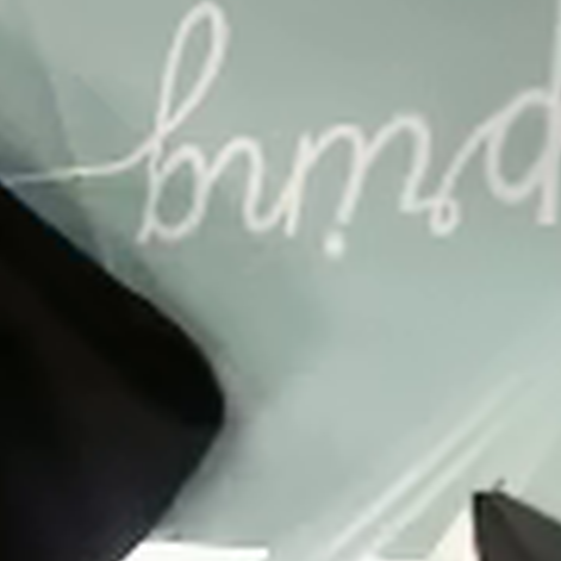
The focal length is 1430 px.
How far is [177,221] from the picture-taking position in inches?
10.02

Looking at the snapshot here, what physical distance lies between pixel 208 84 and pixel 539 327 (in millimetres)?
68

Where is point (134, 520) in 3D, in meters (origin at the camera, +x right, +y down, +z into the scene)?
(-0.028, 0.045, 0.270)

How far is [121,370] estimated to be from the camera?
0.257 m

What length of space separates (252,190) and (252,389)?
3.8 centimetres

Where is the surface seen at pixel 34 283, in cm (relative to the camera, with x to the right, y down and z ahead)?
(-4.6, 0.1, 26.2)

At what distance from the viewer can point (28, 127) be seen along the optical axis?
10.52 inches

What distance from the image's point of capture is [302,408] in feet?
0.831

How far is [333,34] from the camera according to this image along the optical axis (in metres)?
0.223

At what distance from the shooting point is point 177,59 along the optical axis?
24.3 cm

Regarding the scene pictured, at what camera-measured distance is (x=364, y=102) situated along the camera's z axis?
0.736 feet

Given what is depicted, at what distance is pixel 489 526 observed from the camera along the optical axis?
0.190 m

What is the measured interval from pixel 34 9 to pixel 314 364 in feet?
0.269

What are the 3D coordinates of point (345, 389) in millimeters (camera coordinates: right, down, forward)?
(11, 19, 246)

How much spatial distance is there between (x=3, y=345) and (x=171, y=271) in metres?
0.034

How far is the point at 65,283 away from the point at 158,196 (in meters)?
0.025

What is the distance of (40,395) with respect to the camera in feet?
0.853
